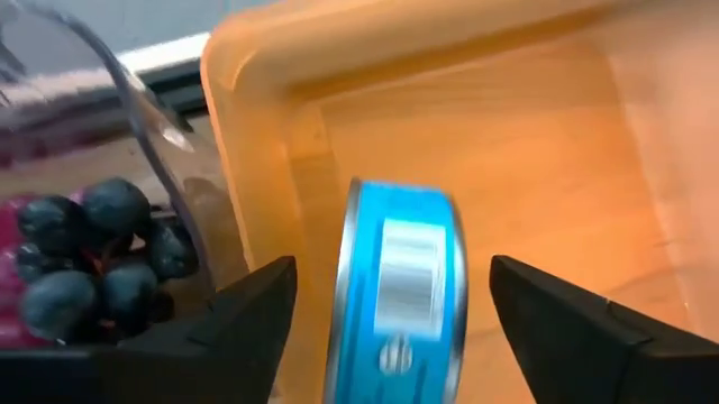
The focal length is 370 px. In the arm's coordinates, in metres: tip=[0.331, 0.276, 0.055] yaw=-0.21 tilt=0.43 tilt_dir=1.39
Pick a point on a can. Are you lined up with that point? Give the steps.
Can: pixel (403, 294)
Going straight down, the gripper lands at: (396, 268)
Offset right in the image ≈ 0.000 m
Offset up in the image ≈ -0.005 m
Image right, in the arm's axes = (cos(yaw), sin(yaw)) = (cos(-0.21), sin(-0.21)) = (0.978, -0.208)
Image up, in the arm's axes = (-sin(yaw), cos(yaw)) = (0.208, 0.978)
Move = offset right × image right + offset up × image up = 0.000 × (0.978, -0.208) + (-0.005) × (0.208, 0.978) = (-0.001, -0.005) m
Target = tip + move = (0.331, 0.276) + (-0.001, -0.005) = (0.330, 0.271) m
Length of the move = √((-0.001)² + (-0.005)²) = 0.005 m
Lined up (within 0.02 m)? 0.005 < 0.02, so yes
